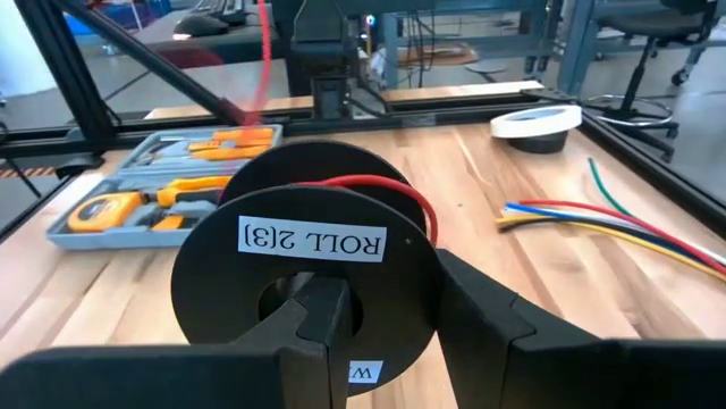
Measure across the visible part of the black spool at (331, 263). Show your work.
Physical size: about 6.0 cm
Opposite edges: (202, 221), (437, 298)
Size in the image = sqrt((437 - 202)^2 + (298 - 221)^2) = 247 px
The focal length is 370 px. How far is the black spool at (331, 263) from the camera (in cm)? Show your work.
Depth = focal length * physical size / size in the image = 370 * 6.0 / 247 = 9.0 cm
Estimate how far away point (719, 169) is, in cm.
194.5
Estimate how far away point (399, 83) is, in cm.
265.3
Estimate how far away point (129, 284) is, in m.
0.335
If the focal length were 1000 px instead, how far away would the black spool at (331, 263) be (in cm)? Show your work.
Depth = focal length * physical size / size in the image = 1000 * 6.0 / 247 = 24.3 cm
